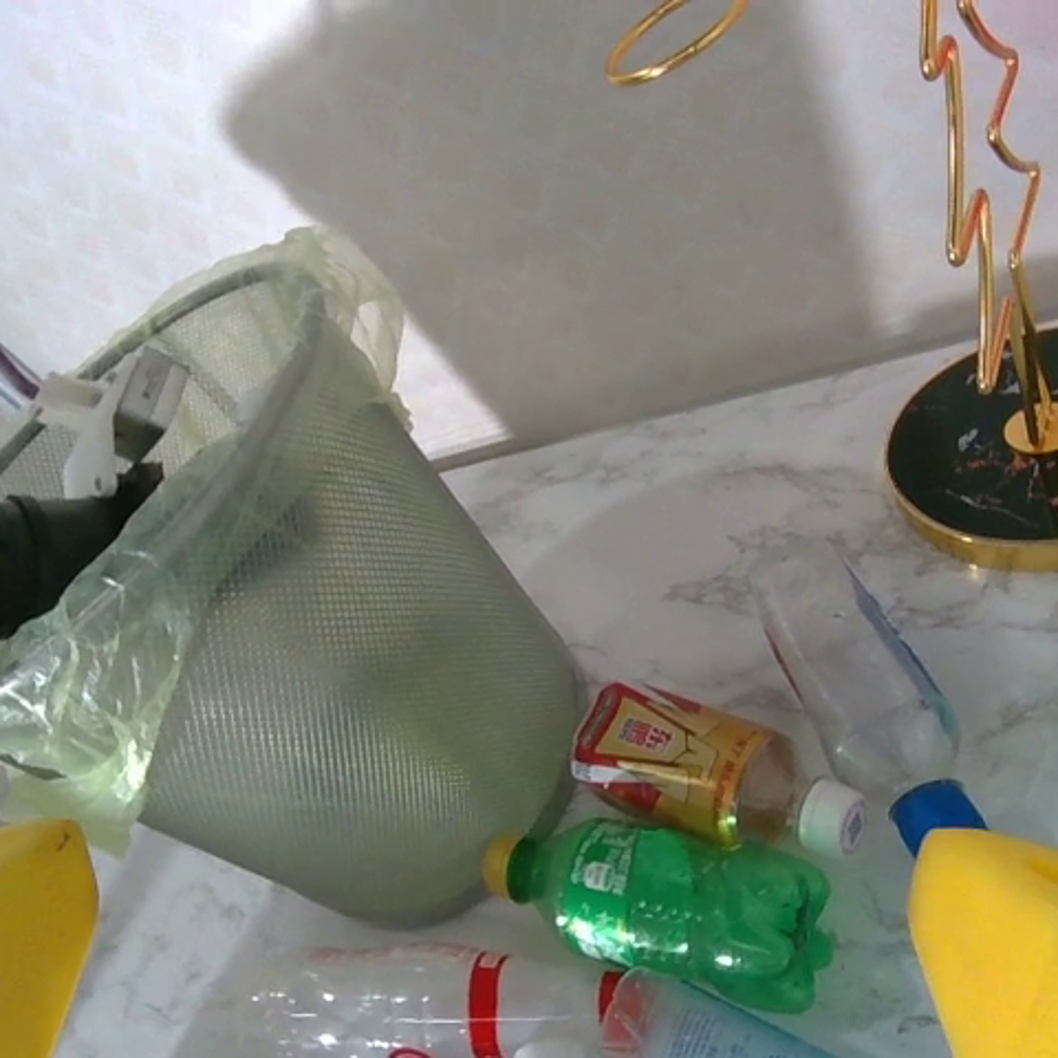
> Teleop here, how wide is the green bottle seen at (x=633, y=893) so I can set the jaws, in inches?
2.2 in
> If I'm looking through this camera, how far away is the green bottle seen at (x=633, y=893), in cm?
36.1 cm
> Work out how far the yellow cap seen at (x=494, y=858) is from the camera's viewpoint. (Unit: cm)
42.6 cm
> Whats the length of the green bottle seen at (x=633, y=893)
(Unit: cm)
15.8 cm
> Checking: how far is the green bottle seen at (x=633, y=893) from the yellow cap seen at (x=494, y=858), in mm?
88 mm
